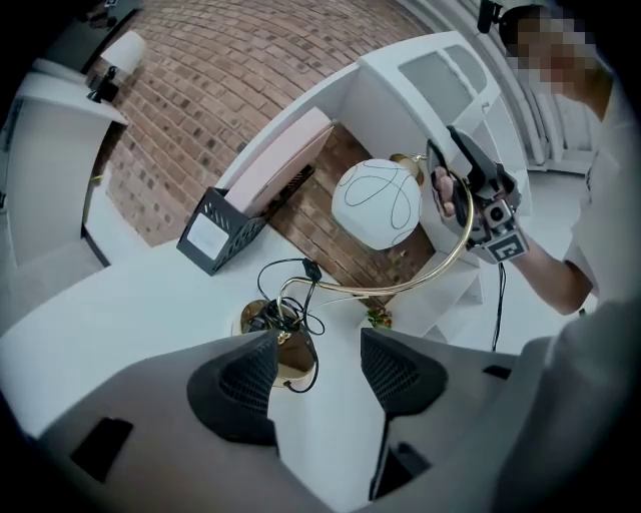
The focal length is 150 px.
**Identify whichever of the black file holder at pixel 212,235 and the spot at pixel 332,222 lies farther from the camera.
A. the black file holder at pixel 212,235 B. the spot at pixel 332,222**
B

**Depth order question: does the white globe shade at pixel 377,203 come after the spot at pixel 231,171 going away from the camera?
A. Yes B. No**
B

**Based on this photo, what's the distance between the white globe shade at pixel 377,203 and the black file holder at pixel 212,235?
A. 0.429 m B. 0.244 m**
B

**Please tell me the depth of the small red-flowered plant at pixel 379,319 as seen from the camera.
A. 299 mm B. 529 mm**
B

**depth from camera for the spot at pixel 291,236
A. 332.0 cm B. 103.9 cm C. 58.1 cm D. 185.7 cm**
C

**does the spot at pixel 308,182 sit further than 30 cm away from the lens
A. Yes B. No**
A

